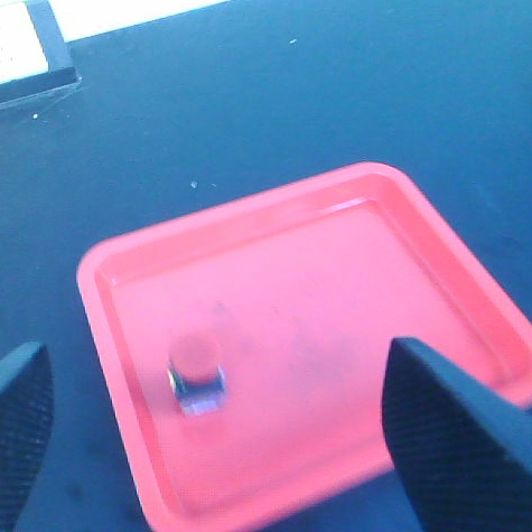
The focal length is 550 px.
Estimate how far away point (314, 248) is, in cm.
53.3
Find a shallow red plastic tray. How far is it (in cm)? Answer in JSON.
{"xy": [302, 274], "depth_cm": 51.4}
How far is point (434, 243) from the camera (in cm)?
51.1
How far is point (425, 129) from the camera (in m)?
0.638
